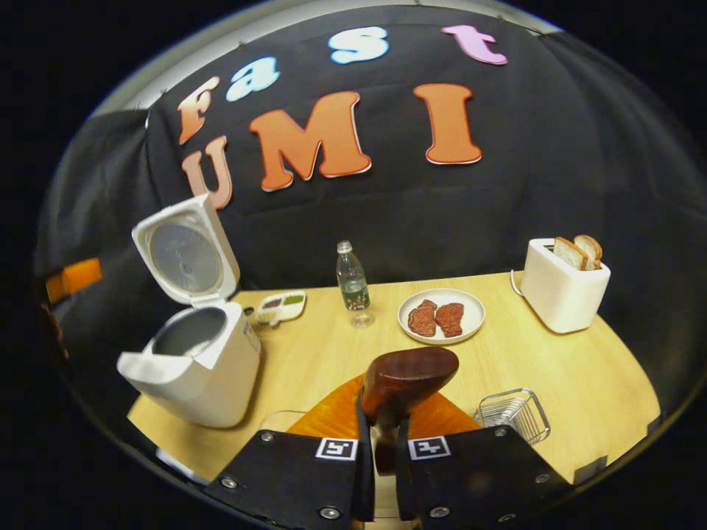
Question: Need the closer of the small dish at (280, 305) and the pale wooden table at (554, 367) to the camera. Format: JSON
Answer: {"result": "pale wooden table"}

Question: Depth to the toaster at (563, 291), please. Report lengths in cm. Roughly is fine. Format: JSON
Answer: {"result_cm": 30}

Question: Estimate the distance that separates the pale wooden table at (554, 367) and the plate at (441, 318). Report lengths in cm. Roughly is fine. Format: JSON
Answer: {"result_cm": 28}

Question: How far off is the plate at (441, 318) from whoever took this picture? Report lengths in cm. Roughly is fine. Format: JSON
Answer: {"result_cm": 49}

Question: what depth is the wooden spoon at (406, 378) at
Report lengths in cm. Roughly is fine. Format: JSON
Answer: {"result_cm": 7}

